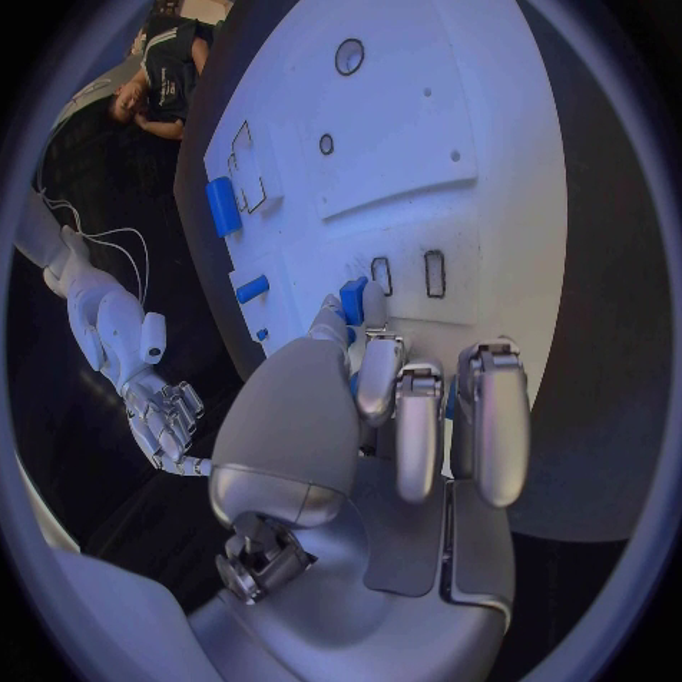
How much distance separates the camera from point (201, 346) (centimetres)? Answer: 81.8cm
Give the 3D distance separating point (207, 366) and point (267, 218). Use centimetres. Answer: 91.8cm
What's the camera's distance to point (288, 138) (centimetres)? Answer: 12.3cm
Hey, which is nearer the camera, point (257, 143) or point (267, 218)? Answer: point (257, 143)
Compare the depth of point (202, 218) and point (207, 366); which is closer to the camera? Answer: point (202, 218)
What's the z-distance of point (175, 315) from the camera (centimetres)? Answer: 74.2cm
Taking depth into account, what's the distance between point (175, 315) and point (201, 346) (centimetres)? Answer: 18.2cm
